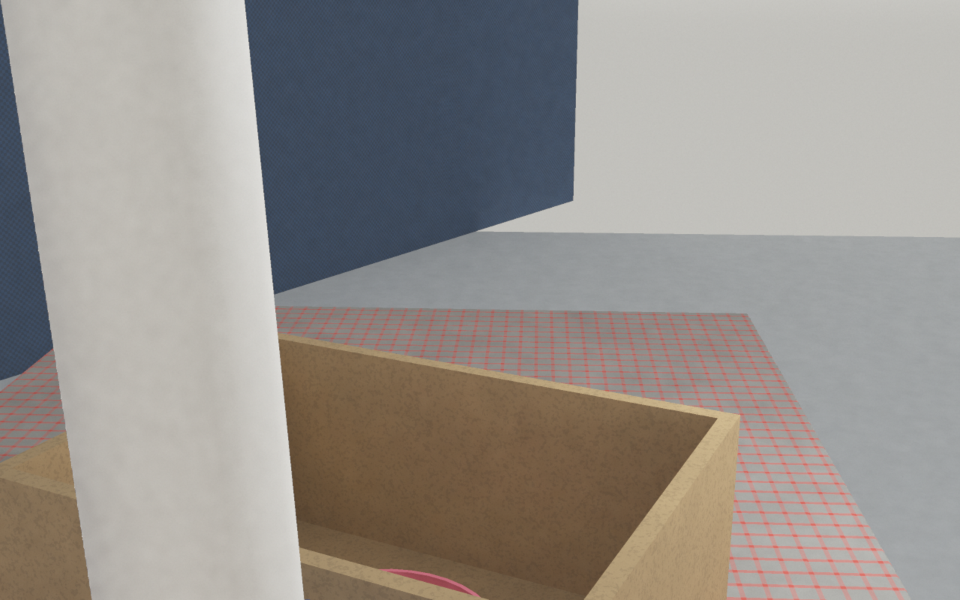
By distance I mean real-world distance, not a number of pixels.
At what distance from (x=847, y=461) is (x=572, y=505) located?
7.279 feet

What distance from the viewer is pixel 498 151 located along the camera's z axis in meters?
5.26

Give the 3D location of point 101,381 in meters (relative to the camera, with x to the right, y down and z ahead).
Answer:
(-0.127, 0.027, 0.374)

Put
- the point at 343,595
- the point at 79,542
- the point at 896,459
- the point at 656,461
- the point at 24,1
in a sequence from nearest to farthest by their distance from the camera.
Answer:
the point at 24,1 → the point at 343,595 → the point at 79,542 → the point at 656,461 → the point at 896,459

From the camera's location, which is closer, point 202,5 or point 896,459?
point 202,5

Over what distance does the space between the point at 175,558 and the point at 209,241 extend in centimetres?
11.2

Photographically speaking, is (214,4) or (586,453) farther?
(586,453)

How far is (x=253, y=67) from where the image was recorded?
13.073 feet

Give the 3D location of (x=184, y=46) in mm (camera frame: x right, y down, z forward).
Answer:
(-94, -80, 354)

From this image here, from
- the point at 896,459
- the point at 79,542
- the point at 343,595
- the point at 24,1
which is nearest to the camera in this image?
the point at 24,1

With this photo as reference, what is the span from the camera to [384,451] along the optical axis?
2.996ft

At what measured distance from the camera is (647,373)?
1.33m

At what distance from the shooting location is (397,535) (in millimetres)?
931

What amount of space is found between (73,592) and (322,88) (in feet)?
12.27

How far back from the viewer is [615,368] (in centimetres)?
134.2

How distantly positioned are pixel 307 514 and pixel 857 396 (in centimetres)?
264.3

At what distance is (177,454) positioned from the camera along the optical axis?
0.38 meters

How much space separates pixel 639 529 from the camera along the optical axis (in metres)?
0.62

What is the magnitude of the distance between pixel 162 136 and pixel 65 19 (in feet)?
0.15

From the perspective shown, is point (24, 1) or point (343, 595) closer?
point (24, 1)

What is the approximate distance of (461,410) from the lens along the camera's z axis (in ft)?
2.85

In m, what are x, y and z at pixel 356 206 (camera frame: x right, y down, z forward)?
(-0.503, -0.381, 4.546)

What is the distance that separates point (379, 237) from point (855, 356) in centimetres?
201.4
